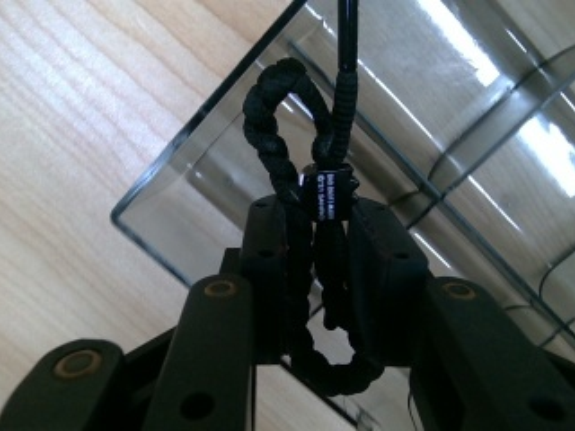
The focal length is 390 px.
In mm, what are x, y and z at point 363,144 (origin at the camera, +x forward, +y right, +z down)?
(131, 26, -24)

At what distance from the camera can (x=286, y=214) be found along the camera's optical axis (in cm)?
9.1

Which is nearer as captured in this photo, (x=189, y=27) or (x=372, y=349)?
(x=372, y=349)

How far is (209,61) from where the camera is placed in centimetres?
12.6

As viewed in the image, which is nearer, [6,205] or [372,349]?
[372,349]

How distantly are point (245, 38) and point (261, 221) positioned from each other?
0.069 metres

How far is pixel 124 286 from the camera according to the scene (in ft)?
0.491

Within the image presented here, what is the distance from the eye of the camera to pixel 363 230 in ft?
0.277

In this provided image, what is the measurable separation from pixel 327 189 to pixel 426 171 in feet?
0.191

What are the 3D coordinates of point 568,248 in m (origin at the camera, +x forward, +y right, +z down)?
(0.139, 0.100, 0.012)

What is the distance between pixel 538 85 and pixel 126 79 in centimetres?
13.3

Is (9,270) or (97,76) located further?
(9,270)

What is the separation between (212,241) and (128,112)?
0.174ft

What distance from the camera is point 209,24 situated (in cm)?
12.3

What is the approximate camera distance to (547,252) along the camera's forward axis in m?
0.140

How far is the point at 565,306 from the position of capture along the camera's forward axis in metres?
0.145

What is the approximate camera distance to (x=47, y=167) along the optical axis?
0.452 feet

